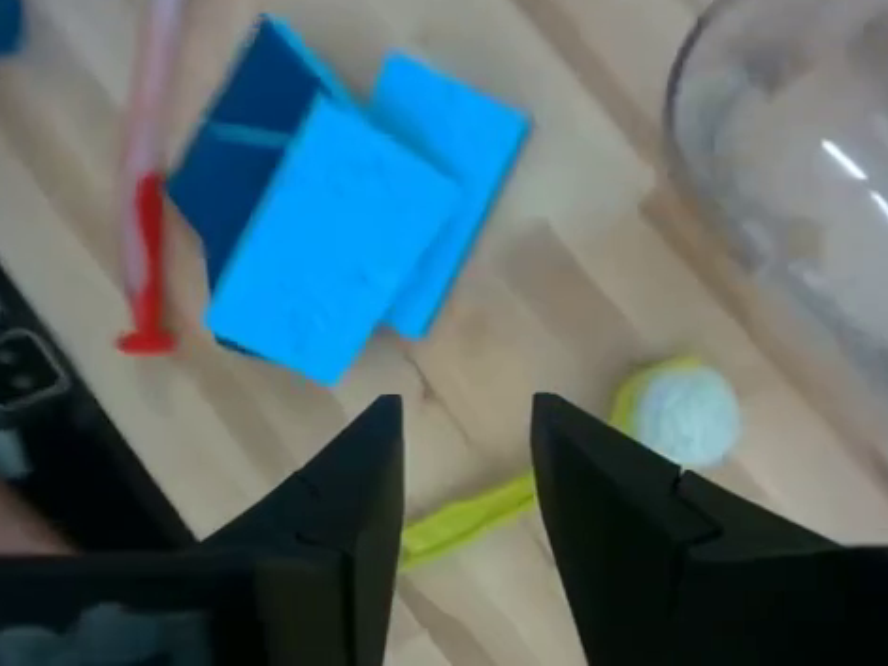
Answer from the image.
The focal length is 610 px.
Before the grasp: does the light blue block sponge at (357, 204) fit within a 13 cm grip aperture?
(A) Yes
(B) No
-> A
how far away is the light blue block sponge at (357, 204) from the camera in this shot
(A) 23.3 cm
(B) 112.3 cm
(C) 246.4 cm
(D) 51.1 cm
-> A
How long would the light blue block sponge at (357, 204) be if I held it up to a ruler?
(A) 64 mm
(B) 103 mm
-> B
